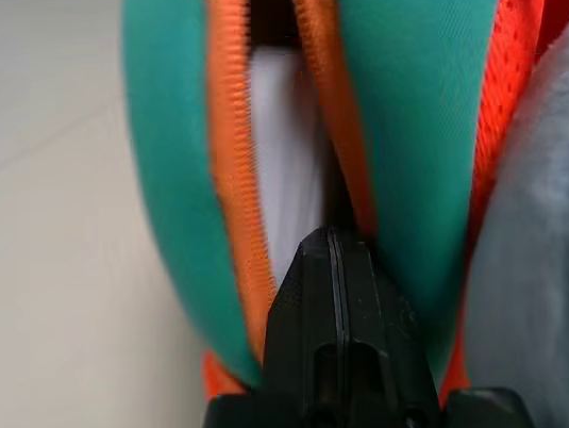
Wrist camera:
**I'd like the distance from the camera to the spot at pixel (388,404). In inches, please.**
2.4 inches

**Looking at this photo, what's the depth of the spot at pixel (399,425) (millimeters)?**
58 millimeters

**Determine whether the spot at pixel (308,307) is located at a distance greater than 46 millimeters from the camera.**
Yes

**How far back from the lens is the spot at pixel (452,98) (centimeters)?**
7.5 centimeters

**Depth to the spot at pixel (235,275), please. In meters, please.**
0.088 meters

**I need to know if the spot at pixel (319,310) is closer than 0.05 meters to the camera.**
No

